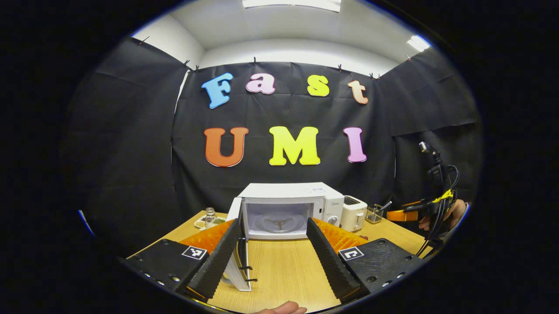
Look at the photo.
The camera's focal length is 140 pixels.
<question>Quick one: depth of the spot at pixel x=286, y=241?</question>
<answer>0.492 m.</answer>
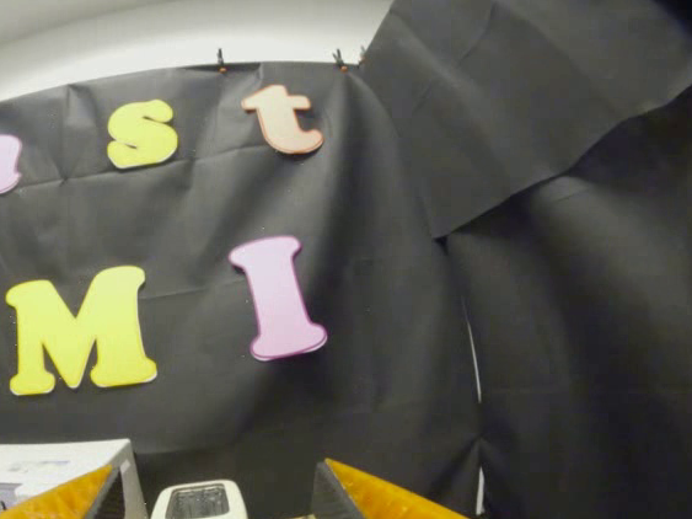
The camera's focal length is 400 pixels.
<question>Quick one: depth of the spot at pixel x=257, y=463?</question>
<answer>0.735 m.</answer>
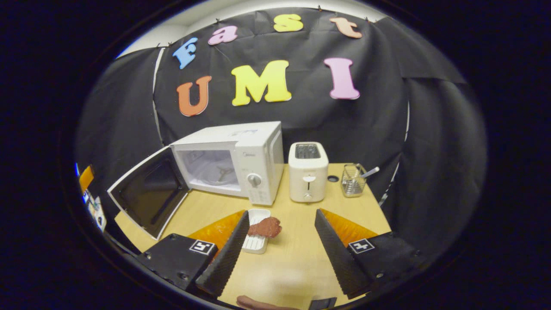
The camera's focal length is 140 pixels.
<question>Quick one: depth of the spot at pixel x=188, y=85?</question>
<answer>0.672 m.</answer>
